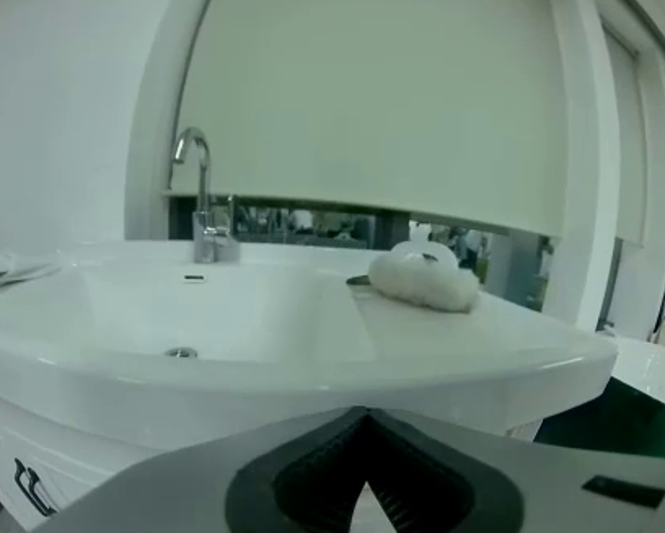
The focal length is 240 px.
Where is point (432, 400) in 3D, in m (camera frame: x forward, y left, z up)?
(0.107, -0.050, -0.068)

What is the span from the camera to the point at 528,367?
0.365ft

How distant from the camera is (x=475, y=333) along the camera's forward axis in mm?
214

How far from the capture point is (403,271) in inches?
13.80

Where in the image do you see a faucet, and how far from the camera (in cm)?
[201,194], 48.9 cm

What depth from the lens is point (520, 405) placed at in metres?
0.110

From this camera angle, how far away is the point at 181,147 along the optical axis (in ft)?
1.172

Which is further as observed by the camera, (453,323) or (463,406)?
(453,323)

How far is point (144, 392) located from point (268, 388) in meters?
0.069

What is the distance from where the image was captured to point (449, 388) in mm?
109

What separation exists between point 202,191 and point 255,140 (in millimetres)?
312

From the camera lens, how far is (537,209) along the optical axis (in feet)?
2.631

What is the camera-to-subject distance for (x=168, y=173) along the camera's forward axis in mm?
710

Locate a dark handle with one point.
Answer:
(31, 488)

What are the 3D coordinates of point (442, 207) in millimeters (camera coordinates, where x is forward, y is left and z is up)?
(775, -368, 205)

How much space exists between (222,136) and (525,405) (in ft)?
2.909

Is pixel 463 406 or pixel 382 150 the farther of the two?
pixel 382 150

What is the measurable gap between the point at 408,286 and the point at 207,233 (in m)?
0.414

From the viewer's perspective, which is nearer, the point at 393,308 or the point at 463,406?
the point at 463,406
